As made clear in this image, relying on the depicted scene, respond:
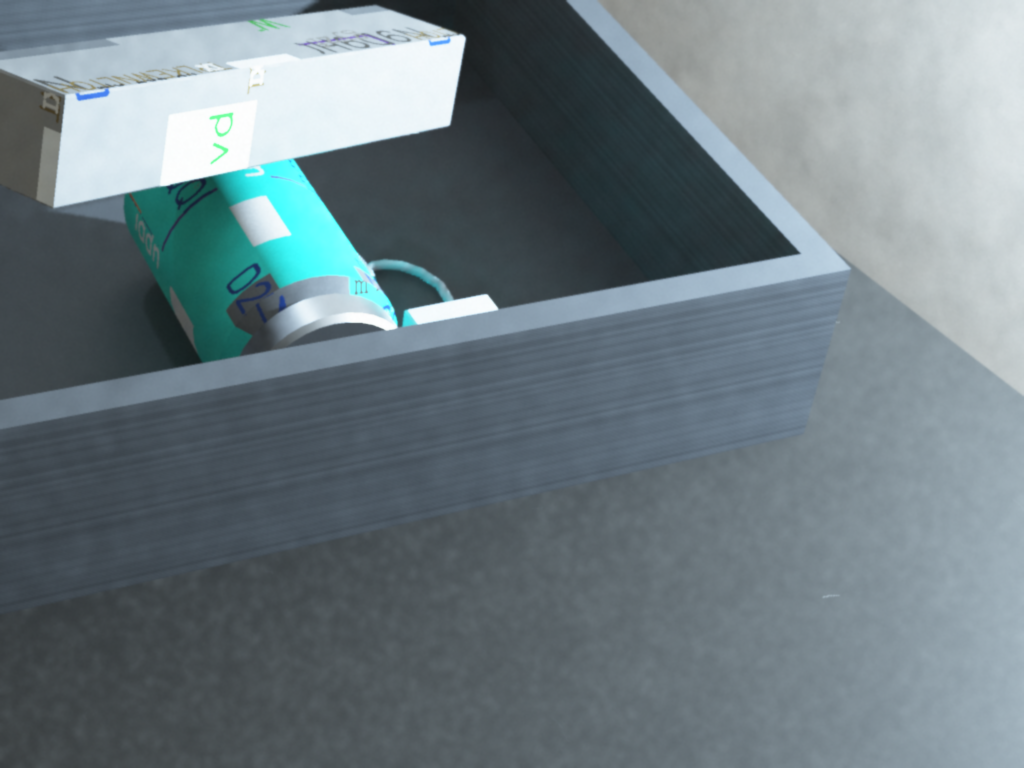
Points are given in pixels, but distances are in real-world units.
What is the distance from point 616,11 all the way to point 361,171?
64.2 centimetres

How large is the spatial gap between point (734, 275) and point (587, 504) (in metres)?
0.09

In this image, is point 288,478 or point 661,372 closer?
point 288,478

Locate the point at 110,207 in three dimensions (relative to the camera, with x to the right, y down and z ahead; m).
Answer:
(-0.157, -0.069, 0.825)

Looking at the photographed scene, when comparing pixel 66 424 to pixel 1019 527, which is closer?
pixel 66 424

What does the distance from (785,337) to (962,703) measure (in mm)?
142

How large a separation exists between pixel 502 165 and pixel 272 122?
186 millimetres

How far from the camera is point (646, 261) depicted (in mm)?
835

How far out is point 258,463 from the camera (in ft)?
2.17

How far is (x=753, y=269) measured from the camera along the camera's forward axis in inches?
28.48

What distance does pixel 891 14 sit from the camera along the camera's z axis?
1265mm

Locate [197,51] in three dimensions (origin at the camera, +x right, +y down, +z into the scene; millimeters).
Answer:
(-105, -111, 704)

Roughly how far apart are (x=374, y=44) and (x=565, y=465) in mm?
167

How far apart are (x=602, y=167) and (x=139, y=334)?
205 millimetres

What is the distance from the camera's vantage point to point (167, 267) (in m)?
0.74

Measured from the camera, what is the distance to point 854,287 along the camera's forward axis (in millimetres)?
857

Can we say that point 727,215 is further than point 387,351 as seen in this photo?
Yes

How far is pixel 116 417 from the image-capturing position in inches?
24.60

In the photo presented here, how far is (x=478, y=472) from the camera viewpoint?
0.71m

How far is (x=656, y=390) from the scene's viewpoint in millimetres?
726

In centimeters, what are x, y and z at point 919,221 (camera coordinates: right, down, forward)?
(25.0, -10.0, 129.7)

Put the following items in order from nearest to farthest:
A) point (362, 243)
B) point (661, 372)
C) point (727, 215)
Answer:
point (661, 372) < point (727, 215) < point (362, 243)

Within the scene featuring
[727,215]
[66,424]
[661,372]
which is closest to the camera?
[66,424]
